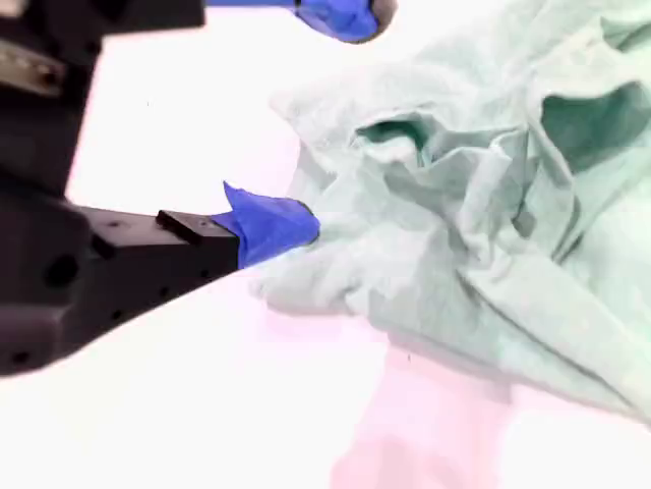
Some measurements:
What's the distance from my viewpoint to the spot at pixel column 471, row 471? Measure in inches.
=> The spot at pixel column 471, row 471 is at a depth of 4.7 in.
